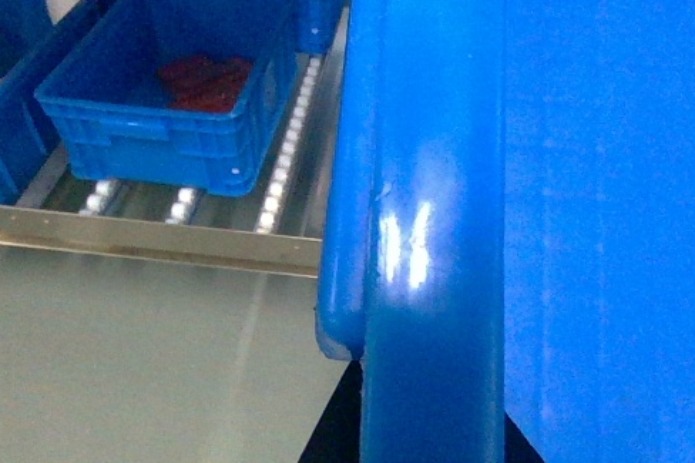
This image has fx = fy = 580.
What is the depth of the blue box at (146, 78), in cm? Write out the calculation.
Actual size ≈ 37.6 cm
Opposite edges: (57, 68), (289, 96)
Size in pixels = √((289 − 57)² + (96 − 68)²) = 234 px
Distance = focal length × actual size / size in pixels = 580 × 37.6 / 234 = 93.2 cm
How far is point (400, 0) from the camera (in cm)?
7.2
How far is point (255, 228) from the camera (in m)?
0.897
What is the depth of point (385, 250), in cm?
6.8
